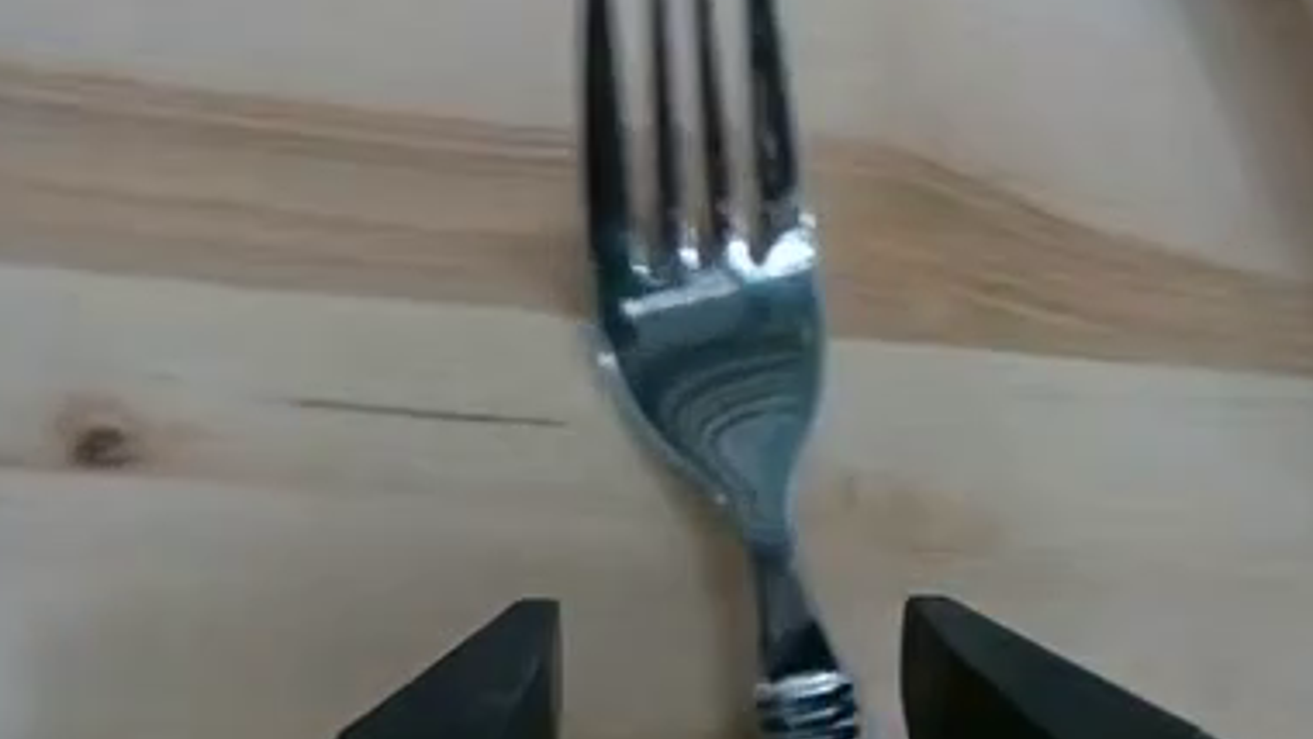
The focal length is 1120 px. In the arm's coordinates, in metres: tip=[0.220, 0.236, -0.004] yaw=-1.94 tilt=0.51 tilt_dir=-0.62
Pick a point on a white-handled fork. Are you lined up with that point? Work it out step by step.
White-handled fork: at (744, 450)
Going straight down, the gripper lands at: (733, 651)
Offset right in the picture ~ 0.001 m
Offset up in the picture ~ 0.020 m
Picture right, in the arm's axes = (cos(yaw), sin(yaw)) = (cos(-1.94), sin(-1.94)) = (-0.361, -0.933)
Picture up, in the arm's axes = (-sin(yaw), cos(yaw)) = (0.933, -0.361)
Move = offset right * picture right + offset up * picture up = 0.001 * (-0.361, -0.933) + 0.020 * (0.933, -0.361) = (0.018, -0.008) m
New position = tip + move = (0.220, 0.236) + (0.018, -0.008) = (0.238, 0.228) m
Distance to move = sqrt(0.018**2 + (-0.008)**2) = 0.01970 m
Lined up (within 0.02 m)? 0.01970 < 0.02, so yes
